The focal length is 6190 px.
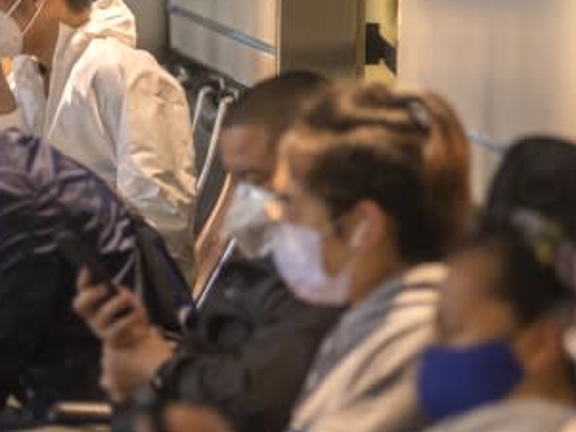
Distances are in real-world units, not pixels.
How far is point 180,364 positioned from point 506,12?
1405mm

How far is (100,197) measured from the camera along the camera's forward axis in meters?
10.2

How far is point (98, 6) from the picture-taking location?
42.9 feet

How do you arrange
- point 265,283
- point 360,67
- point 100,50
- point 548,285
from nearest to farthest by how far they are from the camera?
point 548,285
point 265,283
point 100,50
point 360,67

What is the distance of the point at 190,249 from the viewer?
12.5 meters

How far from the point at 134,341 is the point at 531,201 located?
5.78ft

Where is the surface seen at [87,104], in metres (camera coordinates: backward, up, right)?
(-12.61, 0.23, -0.41)

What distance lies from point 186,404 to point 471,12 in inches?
88.8

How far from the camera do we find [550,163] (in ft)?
26.2

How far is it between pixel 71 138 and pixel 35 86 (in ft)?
1.71

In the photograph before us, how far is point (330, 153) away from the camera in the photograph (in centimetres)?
817

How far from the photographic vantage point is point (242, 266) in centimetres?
930

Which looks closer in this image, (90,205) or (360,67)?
(90,205)

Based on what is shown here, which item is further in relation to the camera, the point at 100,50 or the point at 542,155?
the point at 100,50

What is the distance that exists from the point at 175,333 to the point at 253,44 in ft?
18.4

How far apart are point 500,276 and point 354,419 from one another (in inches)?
28.1

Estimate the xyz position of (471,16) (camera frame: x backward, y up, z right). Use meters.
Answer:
(-10.95, 0.35, 0.32)

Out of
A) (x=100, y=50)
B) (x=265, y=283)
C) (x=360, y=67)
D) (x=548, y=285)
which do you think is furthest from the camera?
(x=360, y=67)

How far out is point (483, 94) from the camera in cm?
1062

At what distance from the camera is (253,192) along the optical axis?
9.34 m

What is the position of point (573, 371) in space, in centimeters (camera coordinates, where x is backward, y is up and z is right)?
(-727, -18, 33)

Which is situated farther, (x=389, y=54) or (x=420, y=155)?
(x=389, y=54)

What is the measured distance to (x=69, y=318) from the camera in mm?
10126
